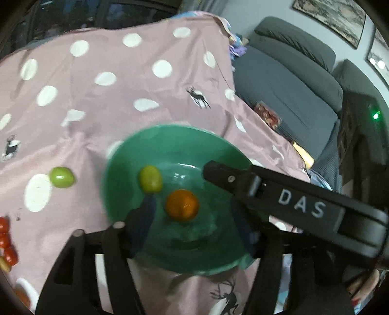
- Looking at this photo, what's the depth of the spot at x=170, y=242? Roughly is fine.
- Approx. 0.17 m
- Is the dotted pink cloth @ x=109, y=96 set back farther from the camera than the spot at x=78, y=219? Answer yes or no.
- Yes
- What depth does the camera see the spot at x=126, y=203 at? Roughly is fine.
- Approx. 0.17 m
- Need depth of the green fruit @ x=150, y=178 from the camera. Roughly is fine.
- Approx. 0.20 m
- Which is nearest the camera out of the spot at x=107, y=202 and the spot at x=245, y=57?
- The spot at x=107, y=202
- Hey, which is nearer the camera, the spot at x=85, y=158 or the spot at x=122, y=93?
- The spot at x=85, y=158
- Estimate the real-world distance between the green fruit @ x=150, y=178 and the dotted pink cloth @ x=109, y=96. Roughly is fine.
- Approx. 0.28 m
